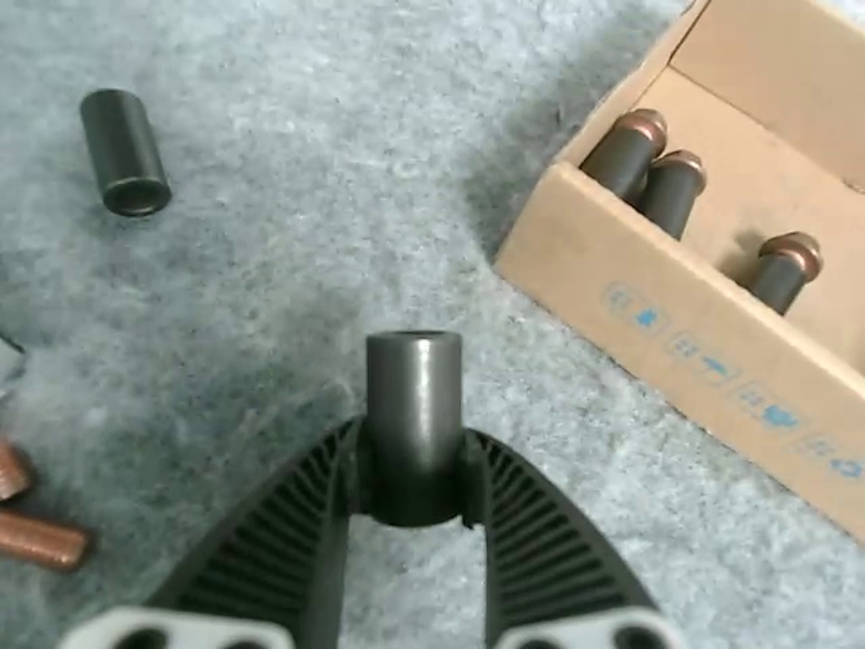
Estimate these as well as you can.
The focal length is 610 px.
length estimate for the loose dark sleeve - 38 millimeters
